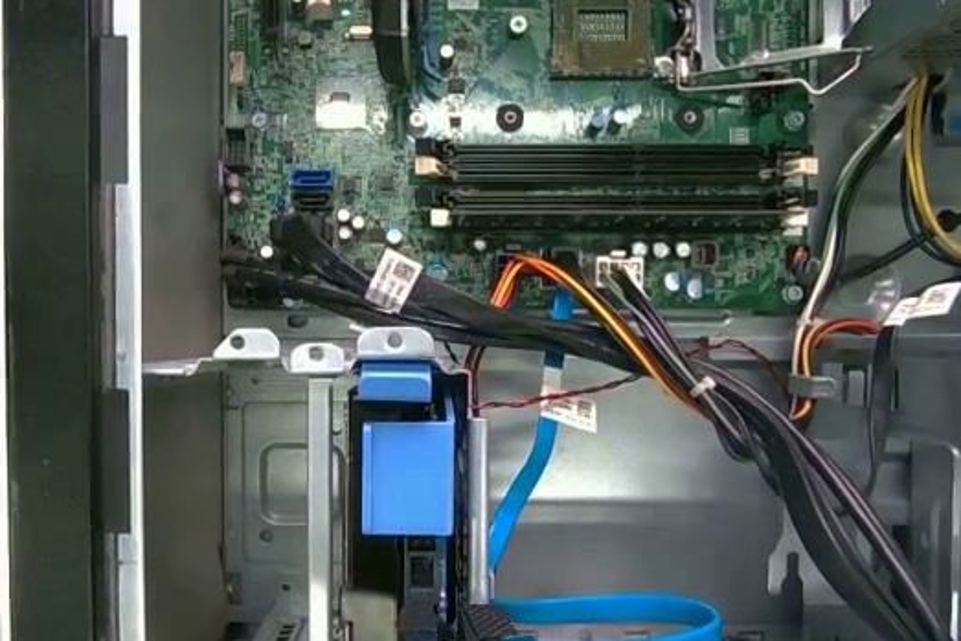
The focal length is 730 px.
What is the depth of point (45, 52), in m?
0.151
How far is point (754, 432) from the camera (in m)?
0.248
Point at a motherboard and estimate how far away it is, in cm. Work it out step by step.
Pixel: (456, 90)
Endpoints: (229, 104), (809, 111)
Apparent size = √((809 - 229)² + (111 - 104)²) = 580 px
True size ≈ 24.4 cm
Distance = focal length · true size / apparent size = 730 · 24.4 / 580 = 30.7 cm
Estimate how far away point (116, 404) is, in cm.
15.8
